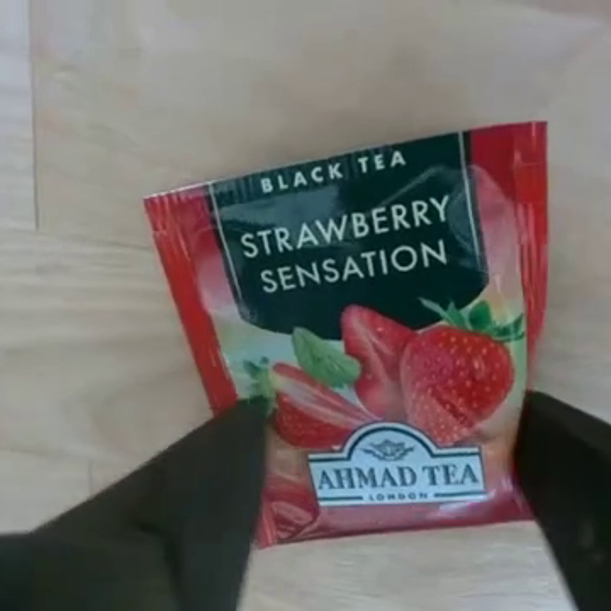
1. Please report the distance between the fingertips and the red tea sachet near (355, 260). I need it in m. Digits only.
0.043
